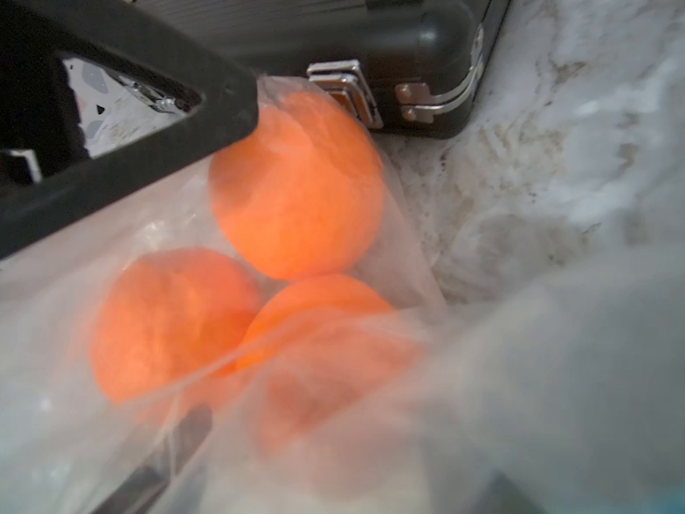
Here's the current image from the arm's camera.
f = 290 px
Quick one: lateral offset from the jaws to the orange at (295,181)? left: 0.9 centimeters
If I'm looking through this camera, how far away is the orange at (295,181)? 10.8 centimeters
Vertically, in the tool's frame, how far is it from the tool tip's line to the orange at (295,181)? up: 6.1 centimeters
